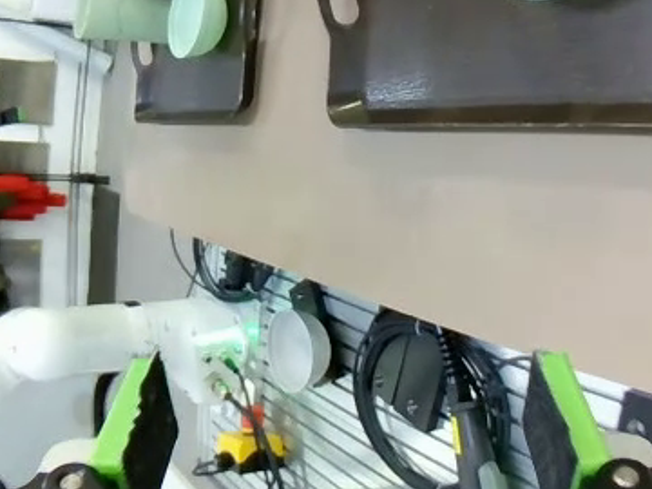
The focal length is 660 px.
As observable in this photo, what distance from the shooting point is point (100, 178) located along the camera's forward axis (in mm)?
4188

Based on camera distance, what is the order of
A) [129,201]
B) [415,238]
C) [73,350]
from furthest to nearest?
[129,201] → [73,350] → [415,238]

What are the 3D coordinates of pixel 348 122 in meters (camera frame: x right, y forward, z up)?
(0.020, 0.584, 0.109)

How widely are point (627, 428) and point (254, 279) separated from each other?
0.653 metres

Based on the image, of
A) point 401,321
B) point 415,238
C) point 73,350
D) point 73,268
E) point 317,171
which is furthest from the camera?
point 73,268

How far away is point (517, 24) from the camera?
452 mm

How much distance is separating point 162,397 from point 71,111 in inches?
174.18

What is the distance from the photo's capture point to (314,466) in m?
0.954

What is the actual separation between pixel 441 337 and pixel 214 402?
51.6cm

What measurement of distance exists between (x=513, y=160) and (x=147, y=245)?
3215mm

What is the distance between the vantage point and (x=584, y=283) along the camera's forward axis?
421 mm

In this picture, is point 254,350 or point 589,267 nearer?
point 589,267

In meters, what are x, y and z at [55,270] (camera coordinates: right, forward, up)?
(-1.849, 4.264, -0.205)

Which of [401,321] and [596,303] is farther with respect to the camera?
[401,321]

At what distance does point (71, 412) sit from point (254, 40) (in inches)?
161.60

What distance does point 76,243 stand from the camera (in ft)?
14.170

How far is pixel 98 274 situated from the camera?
13.975 ft

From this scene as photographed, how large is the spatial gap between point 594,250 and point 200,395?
80.3cm

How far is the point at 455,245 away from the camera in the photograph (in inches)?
20.42

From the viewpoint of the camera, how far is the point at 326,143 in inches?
25.79

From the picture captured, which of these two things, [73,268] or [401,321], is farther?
[73,268]

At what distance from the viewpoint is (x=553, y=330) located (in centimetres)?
44.3

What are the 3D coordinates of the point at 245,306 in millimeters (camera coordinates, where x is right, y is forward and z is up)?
(-131, 1067, -103)
